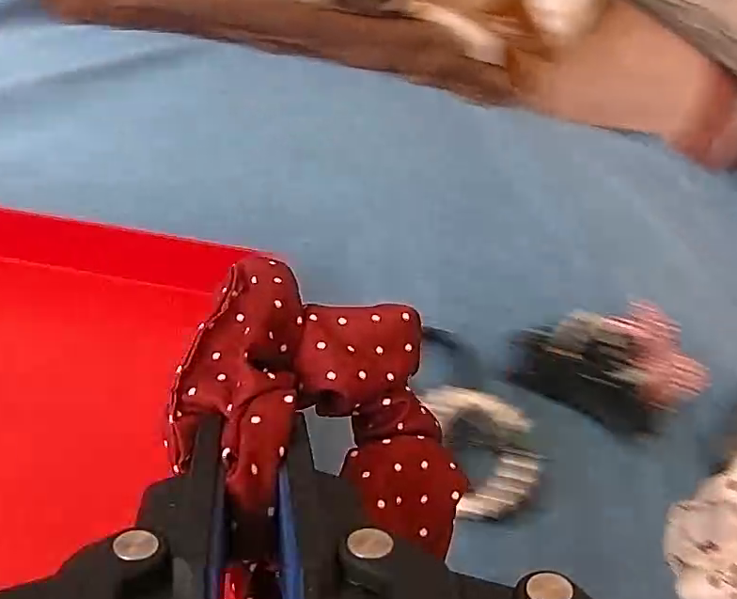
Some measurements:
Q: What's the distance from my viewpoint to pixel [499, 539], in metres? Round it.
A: 0.25 metres
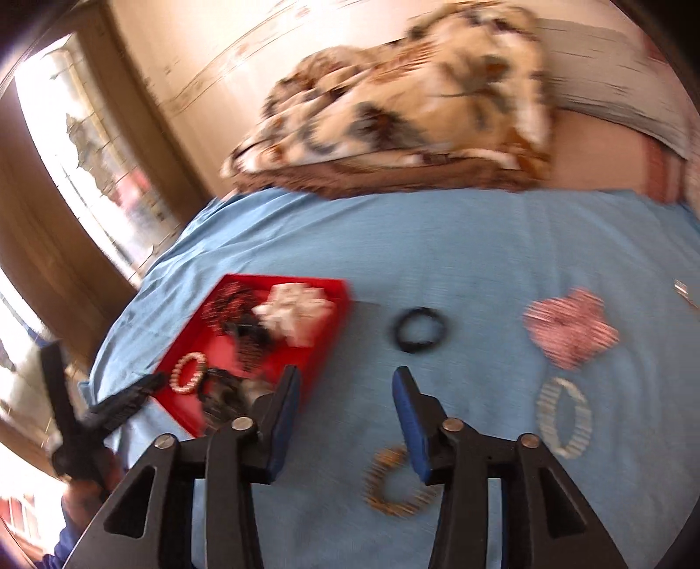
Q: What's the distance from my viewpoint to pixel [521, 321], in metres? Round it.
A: 0.23 metres
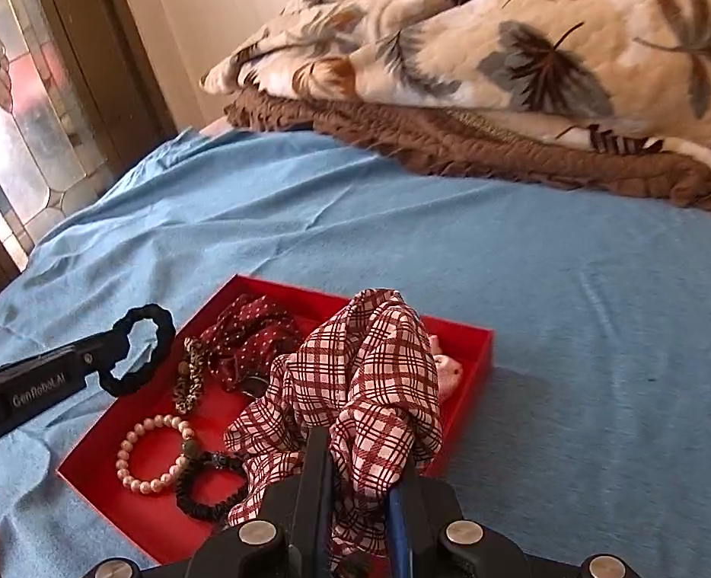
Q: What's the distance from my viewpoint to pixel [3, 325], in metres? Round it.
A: 0.50 metres
